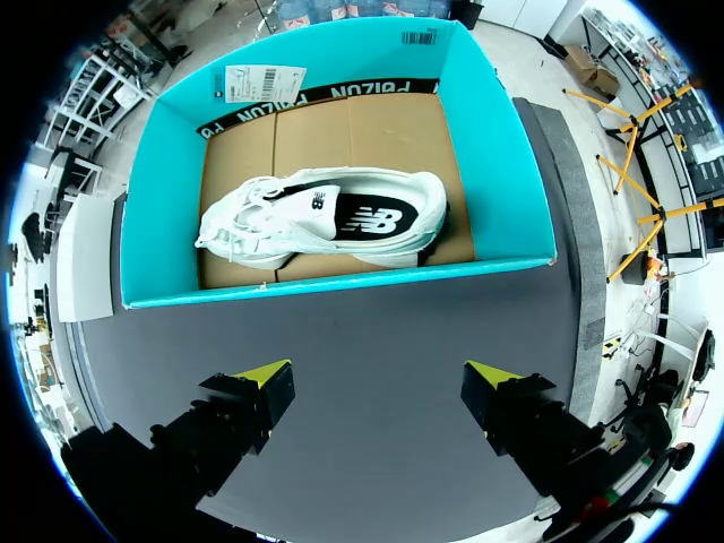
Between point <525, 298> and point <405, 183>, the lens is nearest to point <405, 183>.
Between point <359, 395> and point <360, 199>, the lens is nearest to point <360, 199>.
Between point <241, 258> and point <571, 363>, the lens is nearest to point <241, 258>.
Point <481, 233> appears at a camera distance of 252mm.
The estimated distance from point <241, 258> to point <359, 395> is 226mm.
